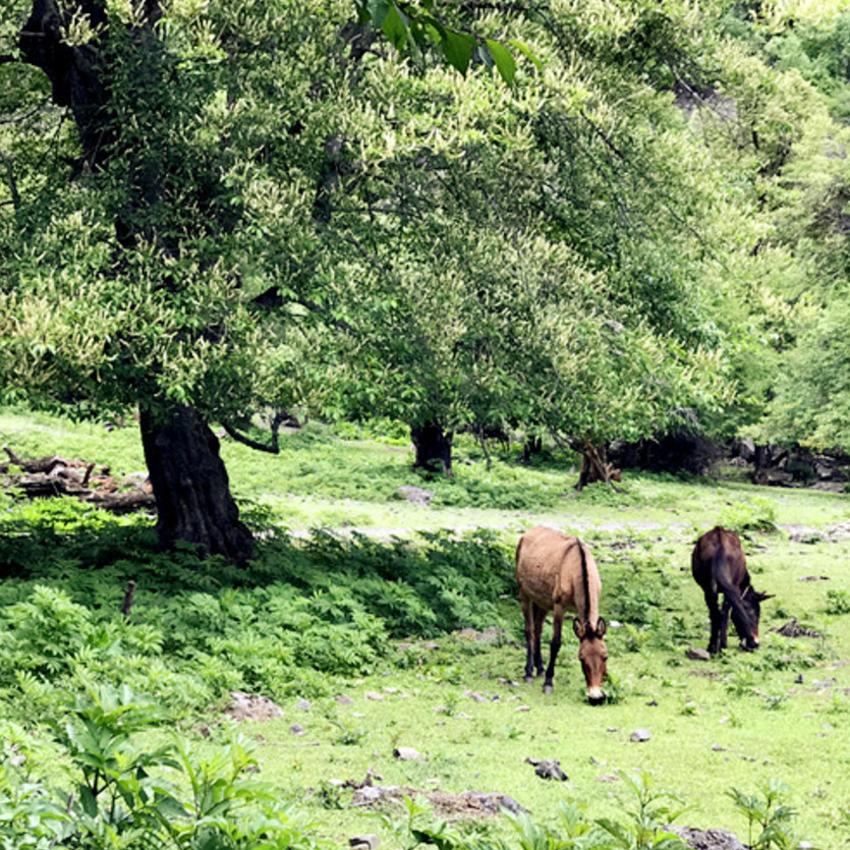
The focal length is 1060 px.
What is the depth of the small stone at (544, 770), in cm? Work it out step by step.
Edges: (525, 758), (568, 778)
Actual size ≈ 41.8 cm
Apparent size = √((568 − 525)² + (778 − 758)²) = 47 px
Distance = focal length × actual size / apparent size = 1060 × 41.8 / 47 = 942.7 cm
